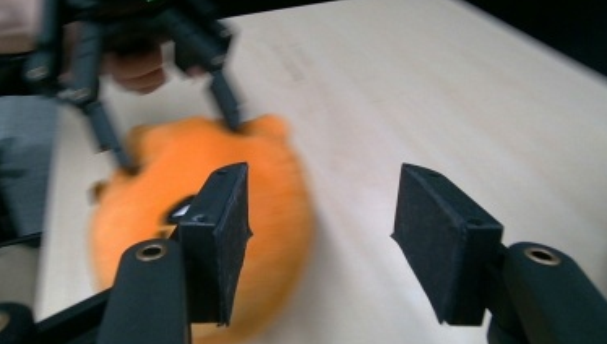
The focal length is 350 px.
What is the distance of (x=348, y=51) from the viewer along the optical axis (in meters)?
0.467

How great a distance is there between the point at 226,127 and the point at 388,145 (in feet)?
0.613

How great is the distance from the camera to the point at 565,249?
27.0 cm

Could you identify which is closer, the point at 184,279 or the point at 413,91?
the point at 184,279

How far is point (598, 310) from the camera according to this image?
0.180ft

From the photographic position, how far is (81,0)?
0.626ft

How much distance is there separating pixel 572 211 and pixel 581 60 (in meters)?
1.500

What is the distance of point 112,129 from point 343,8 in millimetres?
477

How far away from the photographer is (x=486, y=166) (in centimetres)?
32.8

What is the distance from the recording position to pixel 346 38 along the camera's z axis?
49.1 centimetres

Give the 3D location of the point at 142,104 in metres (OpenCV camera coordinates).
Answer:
(-0.175, -0.073, 0.373)

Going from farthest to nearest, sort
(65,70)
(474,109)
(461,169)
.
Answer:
(474,109) > (461,169) > (65,70)

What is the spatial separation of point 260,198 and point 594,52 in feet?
5.626

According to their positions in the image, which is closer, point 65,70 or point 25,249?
point 65,70

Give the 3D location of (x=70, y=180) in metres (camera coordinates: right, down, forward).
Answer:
(-0.203, 0.008, 0.297)

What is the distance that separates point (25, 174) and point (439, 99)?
4.476 ft

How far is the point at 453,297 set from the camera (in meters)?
0.077

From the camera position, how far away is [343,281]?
9.66 inches

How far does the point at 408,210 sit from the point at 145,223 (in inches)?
4.76

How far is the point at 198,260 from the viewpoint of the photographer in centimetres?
7.2

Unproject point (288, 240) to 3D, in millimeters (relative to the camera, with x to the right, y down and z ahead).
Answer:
(-8, 35, 180)

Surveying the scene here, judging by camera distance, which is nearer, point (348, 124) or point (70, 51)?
point (70, 51)

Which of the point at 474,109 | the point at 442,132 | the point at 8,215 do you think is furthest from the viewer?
the point at 8,215
